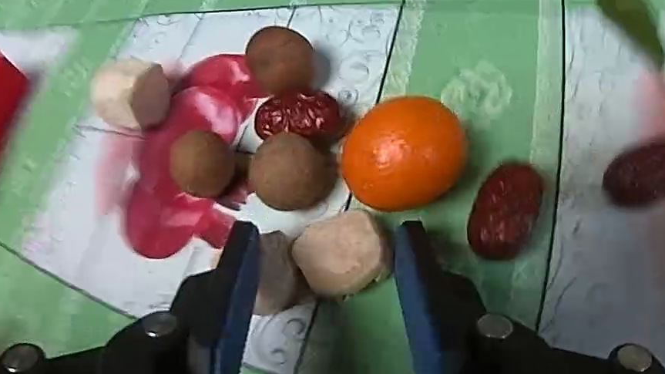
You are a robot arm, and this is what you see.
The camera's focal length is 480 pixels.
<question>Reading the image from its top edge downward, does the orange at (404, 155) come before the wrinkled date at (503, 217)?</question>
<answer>Yes.</answer>
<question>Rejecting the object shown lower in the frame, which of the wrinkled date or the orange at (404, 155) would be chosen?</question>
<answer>The orange.</answer>
